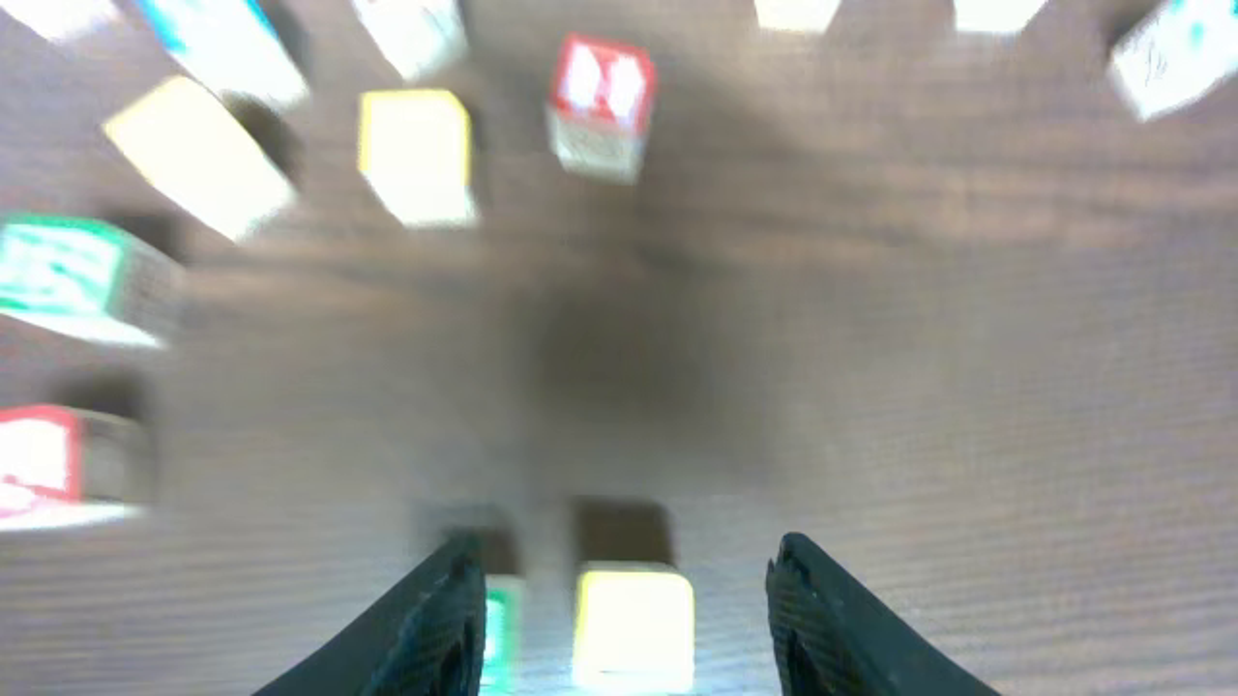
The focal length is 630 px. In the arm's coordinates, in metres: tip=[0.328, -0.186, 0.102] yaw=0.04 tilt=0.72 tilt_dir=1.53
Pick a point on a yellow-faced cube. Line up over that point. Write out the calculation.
Yellow-faced cube: pixel (633, 623)
Where the gripper would land: (592, 542)
Error right in the image ≈ 0.011 m
Error up in the image ≈ -0.020 m
Image right, in the arm's axes = (cos(yaw), sin(yaw)) = (cos(0.04), sin(0.04)) = (0.999, 0.040)
Image up, in the arm's axes = (-sin(yaw), cos(yaw)) = (-0.040, 0.999)
Move = error right · image right + error up · image up = 0.011 · (0.999, 0.040) + (-0.020) · (-0.040, 0.999) = (0.012, -0.020) m
Goal = tip + move = (0.328, -0.186) + (0.012, -0.020) = (0.340, -0.206) m
Distance to move = √(0.012² + (-0.020)²) = 0.023 m
Lined up before the move (within 0.02 m)? 0.023 ≥ 0.02, so no
